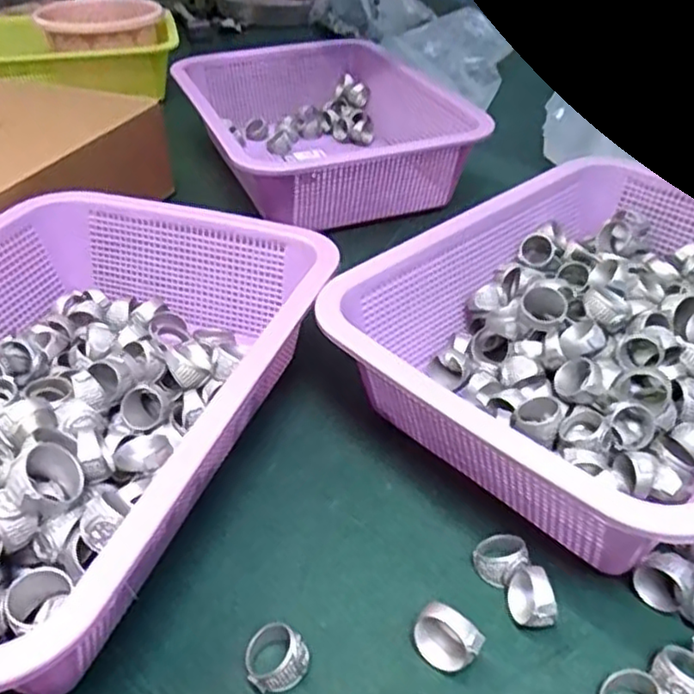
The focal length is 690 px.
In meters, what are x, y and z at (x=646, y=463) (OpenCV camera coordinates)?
(0.151, 0.059, 0.347)

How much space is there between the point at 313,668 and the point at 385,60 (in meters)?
0.636

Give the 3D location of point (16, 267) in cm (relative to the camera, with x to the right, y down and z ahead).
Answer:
(-21.7, -5.2, 45.1)

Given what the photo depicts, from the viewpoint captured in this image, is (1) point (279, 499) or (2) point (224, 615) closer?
(2) point (224, 615)

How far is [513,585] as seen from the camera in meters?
0.313

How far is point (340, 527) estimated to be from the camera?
351mm

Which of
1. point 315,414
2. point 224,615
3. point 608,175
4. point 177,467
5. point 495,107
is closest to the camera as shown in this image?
point 177,467

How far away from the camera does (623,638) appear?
0.303m

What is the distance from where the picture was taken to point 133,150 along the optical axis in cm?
60.0

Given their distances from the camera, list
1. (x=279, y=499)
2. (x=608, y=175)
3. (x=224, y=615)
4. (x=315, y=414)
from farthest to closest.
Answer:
1. (x=608, y=175)
2. (x=315, y=414)
3. (x=279, y=499)
4. (x=224, y=615)

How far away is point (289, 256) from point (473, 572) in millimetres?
219

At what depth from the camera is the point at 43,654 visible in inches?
8.39

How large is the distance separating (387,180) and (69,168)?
0.824 feet

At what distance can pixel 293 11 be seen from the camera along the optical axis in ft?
3.638

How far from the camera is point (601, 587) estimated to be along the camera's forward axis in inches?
12.69

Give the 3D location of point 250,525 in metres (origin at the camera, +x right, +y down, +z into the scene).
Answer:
(-0.049, 0.091, 0.350)

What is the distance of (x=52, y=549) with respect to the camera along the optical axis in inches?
10.97

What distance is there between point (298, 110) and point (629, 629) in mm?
624

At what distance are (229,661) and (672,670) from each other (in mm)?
181

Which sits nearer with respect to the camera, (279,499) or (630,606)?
(630,606)

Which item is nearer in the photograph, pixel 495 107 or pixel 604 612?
pixel 604 612

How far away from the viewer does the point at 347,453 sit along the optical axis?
0.392m

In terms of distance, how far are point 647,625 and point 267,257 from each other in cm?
29.5
